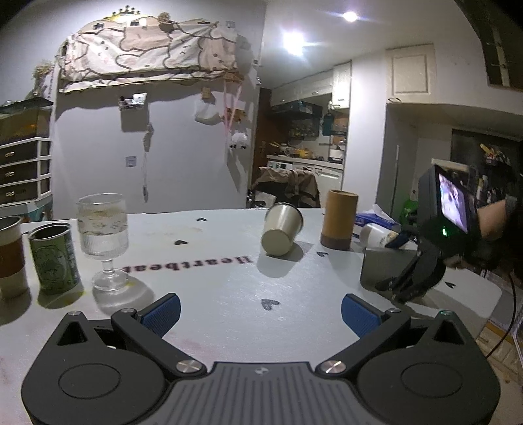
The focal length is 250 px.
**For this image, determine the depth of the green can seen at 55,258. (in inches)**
around 9.2 inches

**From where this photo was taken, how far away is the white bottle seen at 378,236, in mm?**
around 453 millimetres

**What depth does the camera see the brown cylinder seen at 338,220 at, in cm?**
around 48.1 centimetres

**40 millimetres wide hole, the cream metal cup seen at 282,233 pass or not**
no

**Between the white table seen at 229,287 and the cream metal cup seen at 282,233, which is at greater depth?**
the cream metal cup

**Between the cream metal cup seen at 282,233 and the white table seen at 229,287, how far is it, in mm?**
around 142 millimetres

